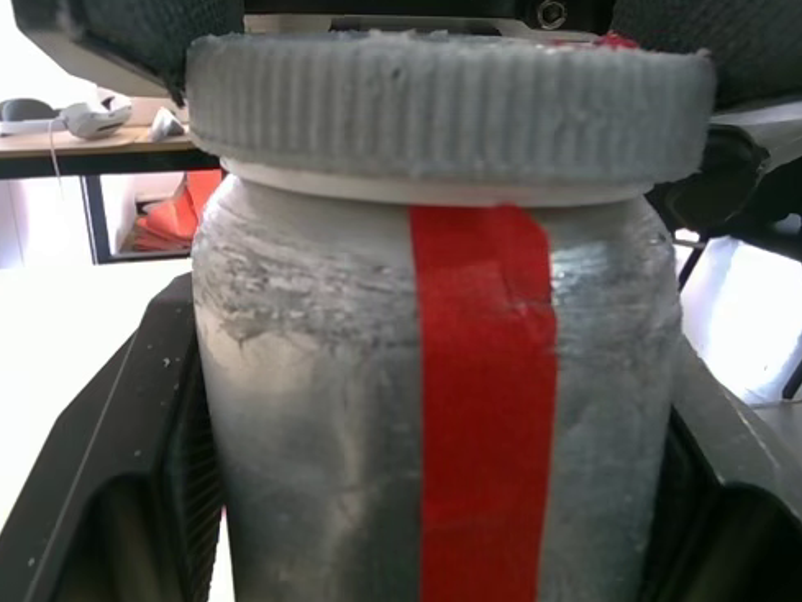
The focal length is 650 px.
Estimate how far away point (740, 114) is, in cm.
6.8
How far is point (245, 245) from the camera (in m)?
0.062
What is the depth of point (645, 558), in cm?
6.5
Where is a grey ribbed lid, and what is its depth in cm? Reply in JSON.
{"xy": [448, 109], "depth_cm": 5.5}
